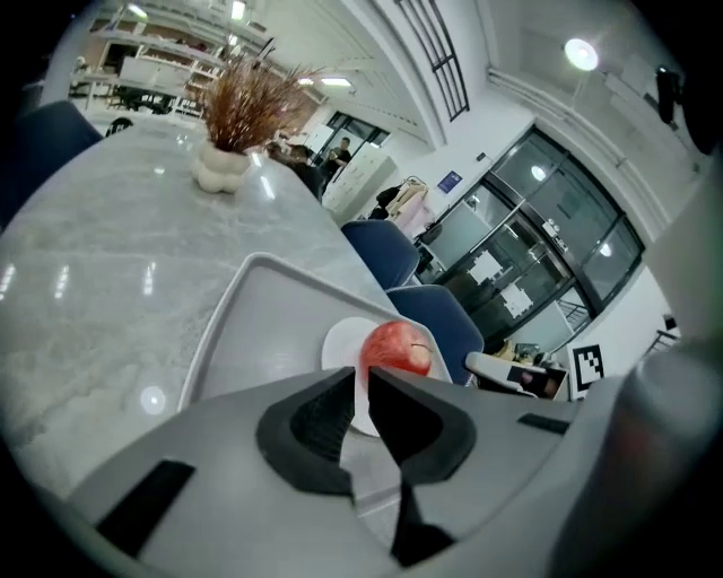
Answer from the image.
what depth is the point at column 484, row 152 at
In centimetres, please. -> 240.4 cm
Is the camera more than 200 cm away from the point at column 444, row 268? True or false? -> True
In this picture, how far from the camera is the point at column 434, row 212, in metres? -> 2.935 m
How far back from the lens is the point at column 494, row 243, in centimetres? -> 276.5 cm
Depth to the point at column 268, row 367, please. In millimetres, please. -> 140 mm
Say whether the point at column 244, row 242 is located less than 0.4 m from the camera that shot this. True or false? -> True
